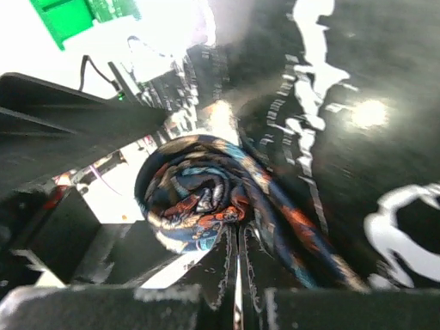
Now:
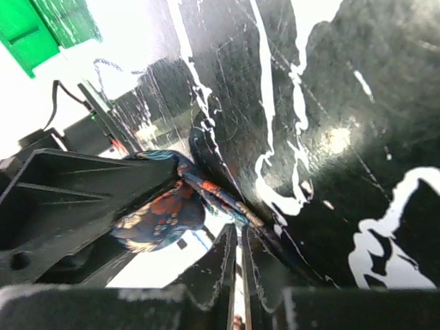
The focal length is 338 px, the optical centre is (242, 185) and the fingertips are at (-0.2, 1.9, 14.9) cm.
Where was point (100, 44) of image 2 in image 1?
[136, 21]
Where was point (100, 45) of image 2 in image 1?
[137, 22]
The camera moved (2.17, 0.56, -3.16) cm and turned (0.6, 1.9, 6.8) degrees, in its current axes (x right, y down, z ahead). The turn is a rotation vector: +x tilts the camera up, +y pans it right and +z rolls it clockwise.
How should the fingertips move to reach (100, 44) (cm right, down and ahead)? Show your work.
In image 1: (136, 21)
Lens distortion: small
With the camera's turn undone = (136, 21) rotated by (-0.6, -1.9, -6.8) degrees = (105, 38)
Parallax in y = 38 - 44 = -6 px, too small to triangulate
Depth by eye ≈ 20.0 cm
Right of the camera ≈ -8.5 cm
Down from the camera ≈ -8.5 cm
From the fingertips = (right, down, depth) - fingertips = (-8.5, -8.5, 20.0) - (-0.2, 1.9, 14.9) = (-8.3, -10.4, 5.1) cm
If I closed now, would that point be between the fingertips? no
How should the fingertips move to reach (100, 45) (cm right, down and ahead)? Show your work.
In image 1: (137, 22)
Lens distortion: small
With the camera's turn undone = (137, 22) rotated by (-0.6, -1.9, -6.8) degrees = (107, 39)
Parallax in x = 107 - 100 = 7 px, too small to triangulate
Depth by eye ≈ 19.9 cm
Right of the camera ≈ -8.4 cm
Down from the camera ≈ -8.4 cm
From the fingertips = (right, down, depth) - fingertips = (-8.4, -8.4, 19.9) - (-0.2, 1.9, 14.9) = (-8.2, -10.3, 5.0) cm
If I closed now, would that point be between the fingertips? no
